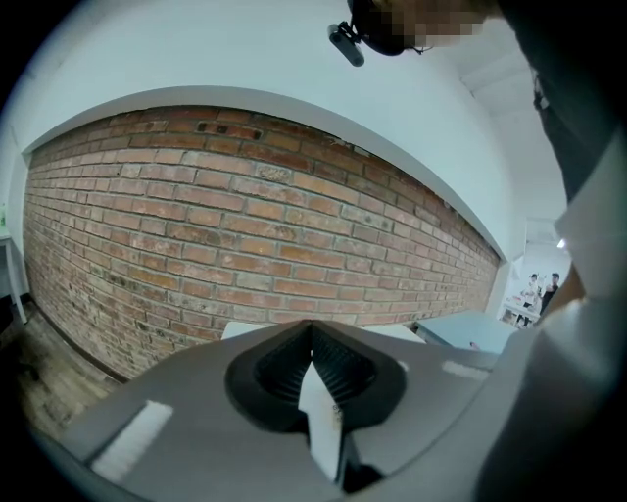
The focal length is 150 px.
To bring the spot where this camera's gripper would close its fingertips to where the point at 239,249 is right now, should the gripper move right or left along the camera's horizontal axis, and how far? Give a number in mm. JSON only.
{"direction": "left", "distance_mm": 229}

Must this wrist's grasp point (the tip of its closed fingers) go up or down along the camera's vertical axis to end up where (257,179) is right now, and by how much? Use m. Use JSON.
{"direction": "up", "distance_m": 0.265}

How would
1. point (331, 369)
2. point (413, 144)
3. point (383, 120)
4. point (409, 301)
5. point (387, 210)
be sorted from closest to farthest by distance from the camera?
1. point (331, 369)
2. point (383, 120)
3. point (413, 144)
4. point (387, 210)
5. point (409, 301)

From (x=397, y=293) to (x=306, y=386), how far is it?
545mm

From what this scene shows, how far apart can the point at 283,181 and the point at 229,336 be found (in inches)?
19.42

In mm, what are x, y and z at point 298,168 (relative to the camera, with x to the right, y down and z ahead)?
(-45, -259, 429)

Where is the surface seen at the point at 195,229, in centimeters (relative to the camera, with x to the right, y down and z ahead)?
(-35.3, -6.2, 37.6)

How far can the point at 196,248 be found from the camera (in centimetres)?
38.4

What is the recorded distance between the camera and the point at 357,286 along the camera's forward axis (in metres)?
0.548

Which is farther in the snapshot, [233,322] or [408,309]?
[408,309]

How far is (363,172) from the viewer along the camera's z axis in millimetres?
486

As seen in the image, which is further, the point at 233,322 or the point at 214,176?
the point at 233,322

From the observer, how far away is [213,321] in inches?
16.72

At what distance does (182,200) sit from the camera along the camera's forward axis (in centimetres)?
35.1

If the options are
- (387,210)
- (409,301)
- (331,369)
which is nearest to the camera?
(331,369)

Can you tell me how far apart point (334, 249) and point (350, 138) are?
366mm

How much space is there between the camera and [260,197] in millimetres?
416

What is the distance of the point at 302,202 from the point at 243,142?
268 millimetres

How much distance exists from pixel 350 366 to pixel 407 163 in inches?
23.58

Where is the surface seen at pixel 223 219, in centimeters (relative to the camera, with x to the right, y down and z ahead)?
(-26.3, -9.3, 39.6)

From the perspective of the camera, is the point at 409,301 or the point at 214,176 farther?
the point at 409,301

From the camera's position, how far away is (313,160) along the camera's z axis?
1.432ft

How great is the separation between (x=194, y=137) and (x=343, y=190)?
1.725 feet

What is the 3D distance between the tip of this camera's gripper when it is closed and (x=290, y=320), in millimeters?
443

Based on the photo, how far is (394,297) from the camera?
0.614m

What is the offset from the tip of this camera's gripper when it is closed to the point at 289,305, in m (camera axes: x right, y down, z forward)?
(-0.088, 0.136, 0.378)

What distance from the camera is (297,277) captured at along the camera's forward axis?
481 mm
